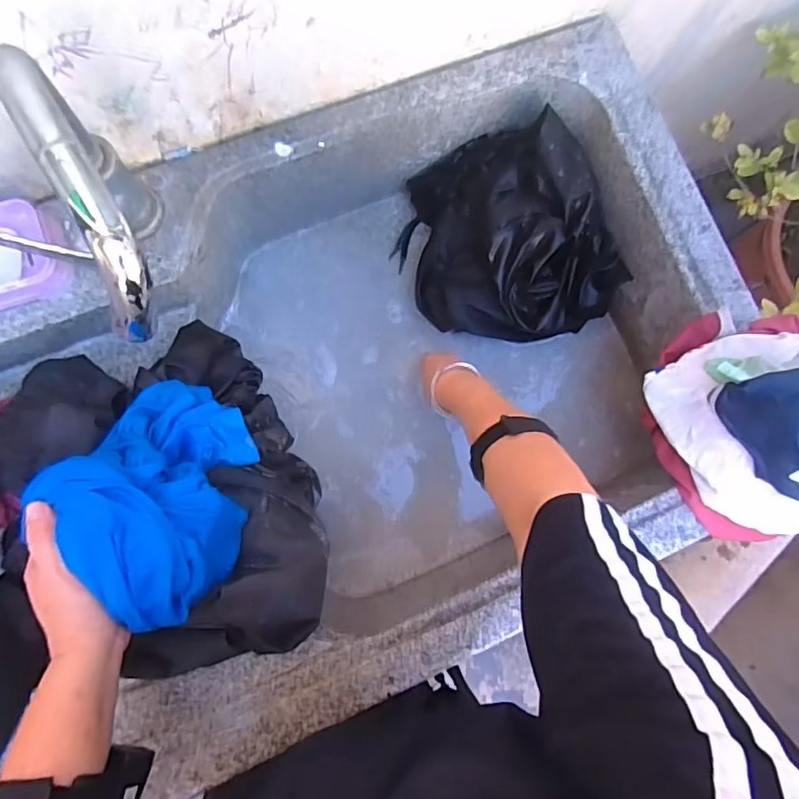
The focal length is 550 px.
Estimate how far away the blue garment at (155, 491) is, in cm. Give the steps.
Edge pixels: (71, 573), (249, 430)
Actual size ~ 17.7 cm
Size in the image = sqrt((249 - 71)**2 + (573 - 430)**2) = 228 px
Distance from the camera = focal length * actual size / size in the image = 550 * 17.7 / 228 = 42.7 cm
